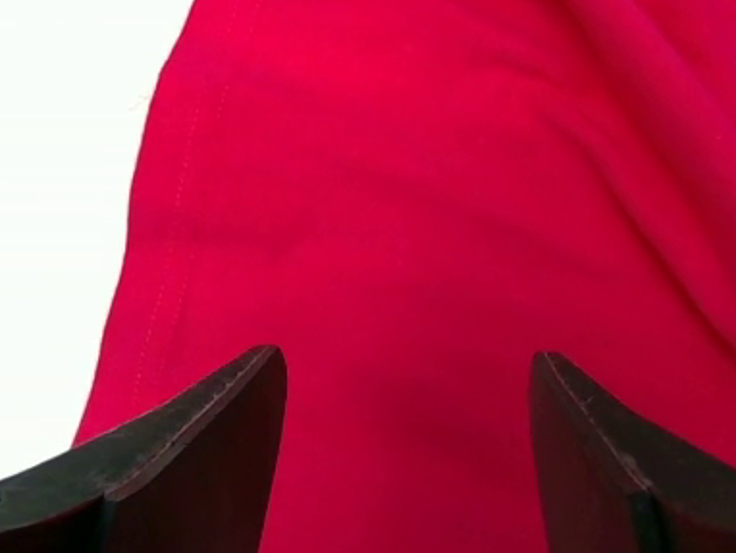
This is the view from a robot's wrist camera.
<question>how far is the spot at pixel (124, 274) from the spot at pixel (101, 68) in real life
Roughly is fine.</question>
<answer>7 centimeters</answer>
<question>how far is the spot at pixel (605, 216) from the spot at pixel (498, 176) in real life
Roughly is fine.</question>
<answer>3 centimeters</answer>
<question>how far is the spot at pixel (131, 332) from the spot at pixel (544, 174) in real life
Roughly is fine.</question>
<answer>13 centimeters</answer>
<question>Please tell me the depth of the spot at pixel (124, 274) as seen from the camera. Roughly is fine.</question>
<answer>23 centimeters</answer>
<question>What's the distance to the spot at pixel (253, 103) from the camera position? Roughly is fine.</question>
<answer>23 centimeters</answer>
<question>Could you estimate how far the spot at pixel (101, 68) is from the camera? Roughly is fine.</question>
<answer>24 centimeters</answer>
